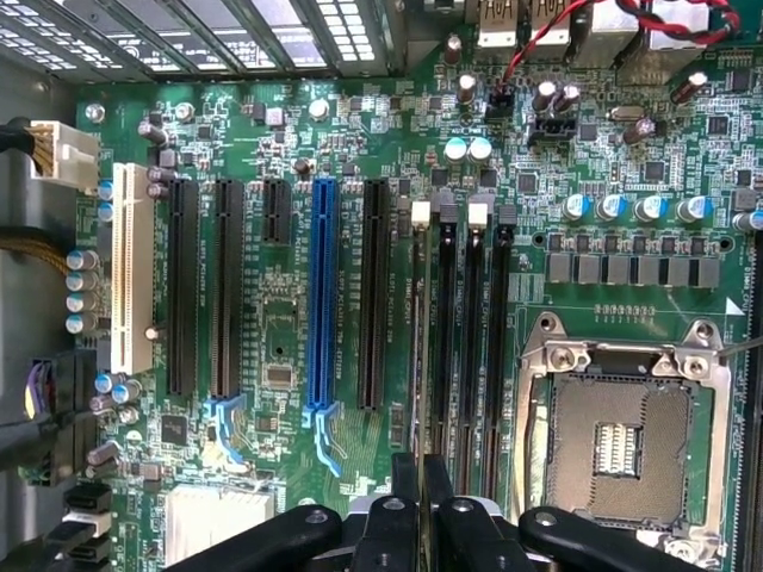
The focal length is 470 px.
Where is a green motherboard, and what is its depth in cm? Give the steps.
Location: (287, 323)
Edge pixels: (196, 310), (748, 309)
Size in the image = sqrt((748 - 196)^2 + (310 - 309)^2) = 552 px
Physical size: about 21.6 cm
Distance from the camera = focal length * physical size / size in the image = 470 * 21.6 / 552 = 18.4 cm
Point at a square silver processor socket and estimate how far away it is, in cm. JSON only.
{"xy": [620, 430], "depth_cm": 17.8}
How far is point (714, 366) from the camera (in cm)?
17.1
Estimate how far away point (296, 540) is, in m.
0.08
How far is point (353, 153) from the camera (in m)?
0.19
